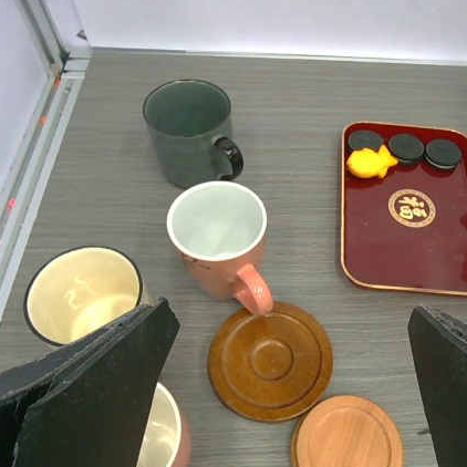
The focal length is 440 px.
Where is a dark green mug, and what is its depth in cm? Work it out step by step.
Position in the image: (186, 112)
Edges: (151, 141), (230, 124)
Span in pixels = sqrt((230 - 151)^2 + (141 - 124)^2) = 81 px
Physical span: about 8.3 cm
Depth = focal length * physical span / span in pixels = 440 * 8.3 / 81 = 45.1 cm
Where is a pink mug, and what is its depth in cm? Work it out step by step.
Position in the image: (216, 220)
Edges: (213, 182), (222, 299)
Span in pixels = sqrt((222 - 213)^2 + (299 - 182)^2) = 117 px
Physical span: about 10.8 cm
Depth = focal length * physical span / span in pixels = 440 * 10.8 / 117 = 40.6 cm
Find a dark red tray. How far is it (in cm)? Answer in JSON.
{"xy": [447, 256], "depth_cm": 47.3}
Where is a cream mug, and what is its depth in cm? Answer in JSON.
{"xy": [89, 284], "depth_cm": 37.6}
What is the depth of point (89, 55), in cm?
63.2
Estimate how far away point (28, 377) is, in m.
0.083
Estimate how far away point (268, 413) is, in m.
0.362
